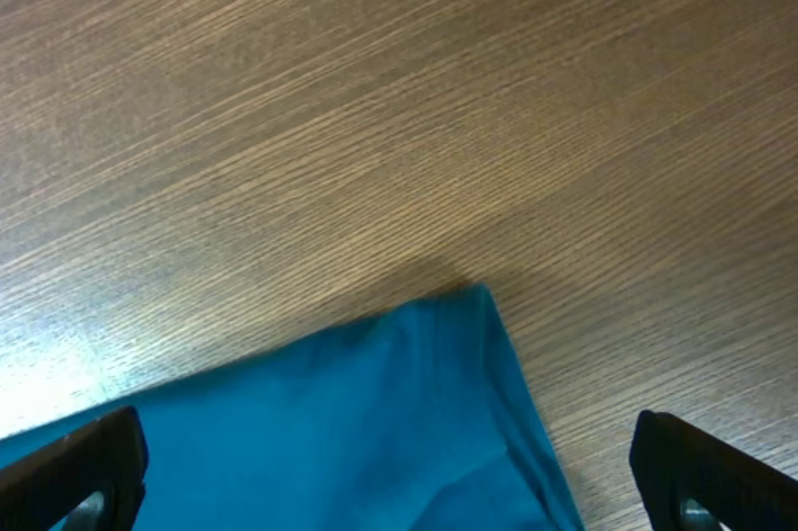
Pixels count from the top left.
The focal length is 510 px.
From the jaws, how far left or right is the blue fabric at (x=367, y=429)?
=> Left 15 millimetres.
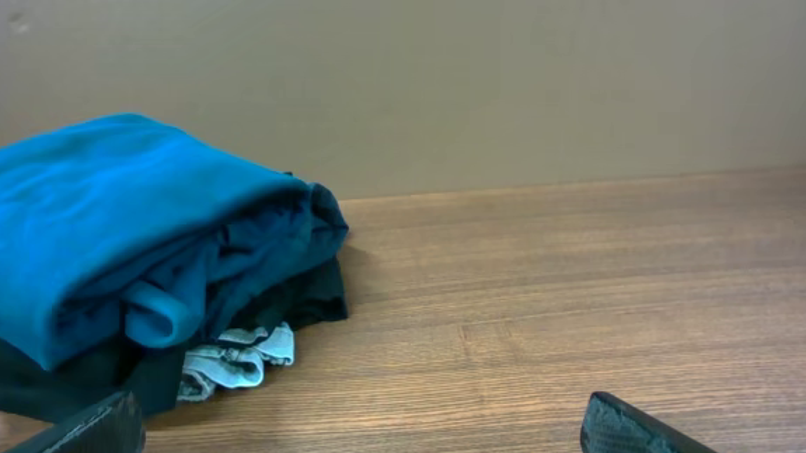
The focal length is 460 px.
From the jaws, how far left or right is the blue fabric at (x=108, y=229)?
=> Left 142 millimetres.
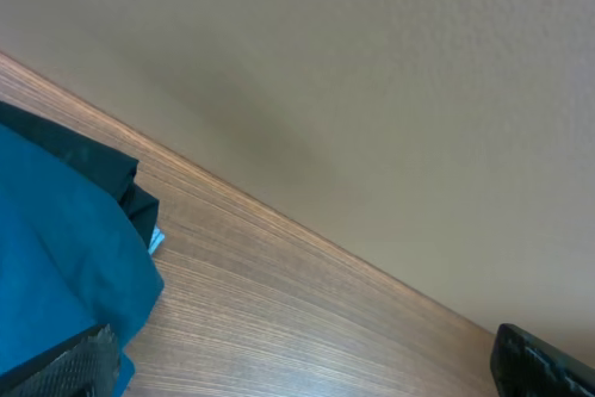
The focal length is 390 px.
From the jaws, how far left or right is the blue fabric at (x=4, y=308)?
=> Left 137 millimetres.
